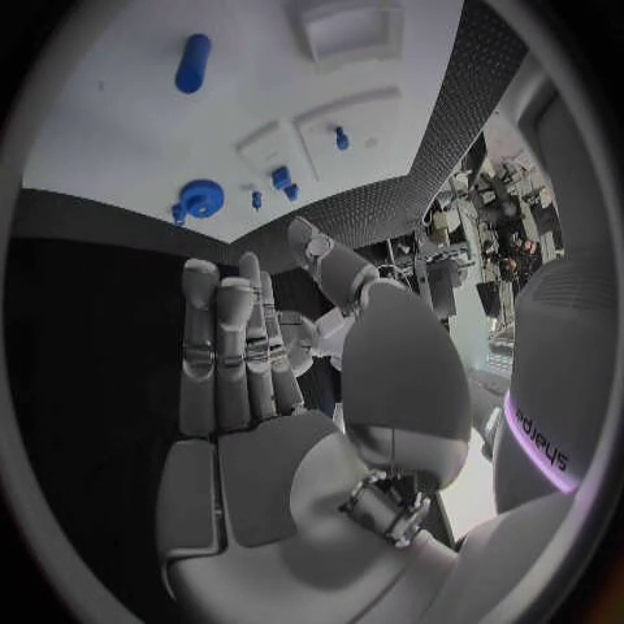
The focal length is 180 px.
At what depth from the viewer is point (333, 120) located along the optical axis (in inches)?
5.34

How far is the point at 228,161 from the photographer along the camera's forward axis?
160 mm

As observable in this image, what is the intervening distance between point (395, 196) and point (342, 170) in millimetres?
177

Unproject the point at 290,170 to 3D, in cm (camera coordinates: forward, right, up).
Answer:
(20.3, -2.3, 15.0)

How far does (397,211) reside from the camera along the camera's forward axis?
15.52 inches

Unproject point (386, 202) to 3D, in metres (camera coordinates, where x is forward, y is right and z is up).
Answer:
(0.346, 0.181, 0.200)

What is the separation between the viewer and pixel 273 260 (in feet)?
1.949

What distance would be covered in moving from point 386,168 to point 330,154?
108 millimetres

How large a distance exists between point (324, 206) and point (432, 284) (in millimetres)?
1236

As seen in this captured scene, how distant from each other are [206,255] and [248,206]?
0.204 m

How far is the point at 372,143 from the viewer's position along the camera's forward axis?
17.3 cm

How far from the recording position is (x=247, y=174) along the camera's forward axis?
0.191 metres

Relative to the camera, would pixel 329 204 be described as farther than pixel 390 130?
Yes

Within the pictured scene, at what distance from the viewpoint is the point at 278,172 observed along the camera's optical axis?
19.1cm

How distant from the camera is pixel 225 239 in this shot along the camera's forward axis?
0.338m

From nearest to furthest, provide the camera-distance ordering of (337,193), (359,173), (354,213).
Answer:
(359,173), (337,193), (354,213)

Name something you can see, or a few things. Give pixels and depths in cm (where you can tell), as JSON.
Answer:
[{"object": "gear", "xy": [199, 199], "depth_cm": 18.3}, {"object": "cylinder", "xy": [193, 61]}]

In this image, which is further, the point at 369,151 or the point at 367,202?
the point at 367,202
